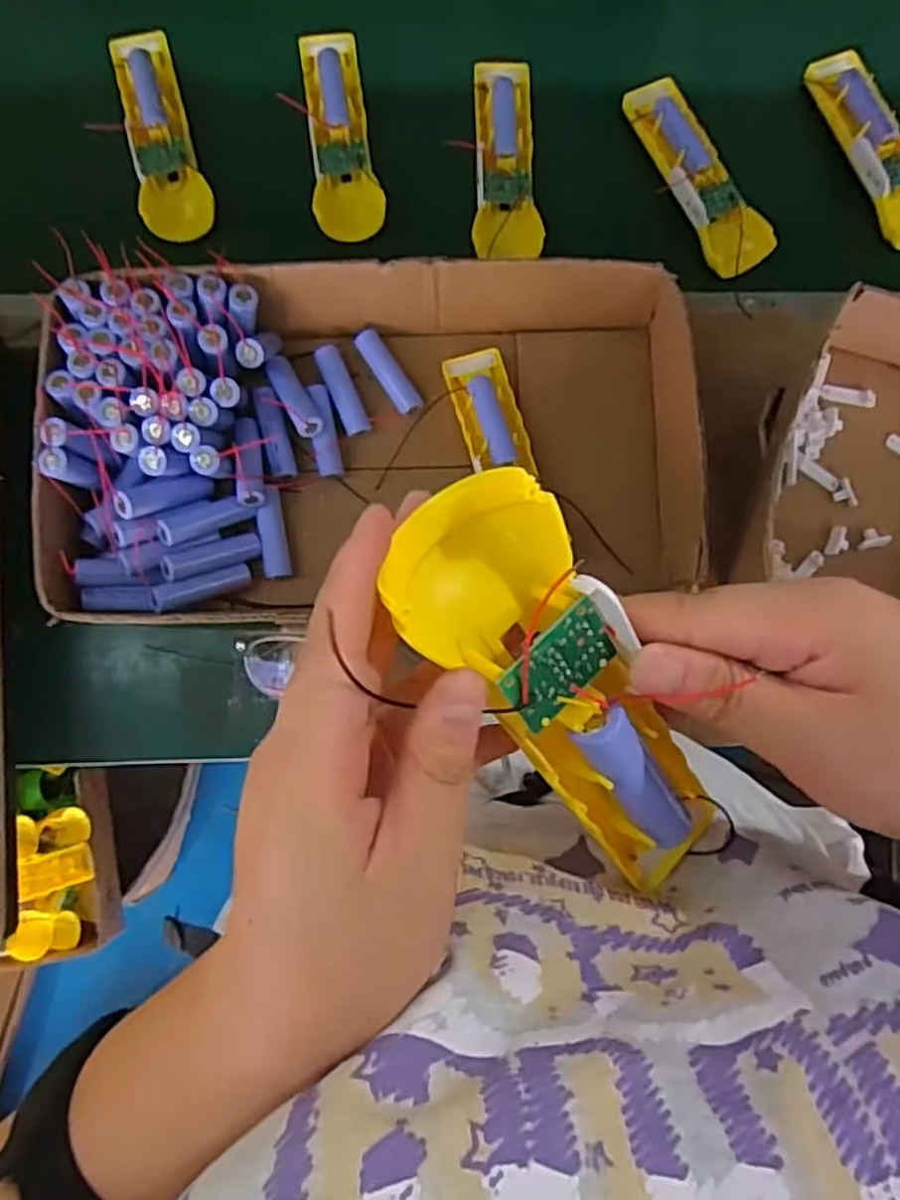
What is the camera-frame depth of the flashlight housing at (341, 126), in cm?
55.4
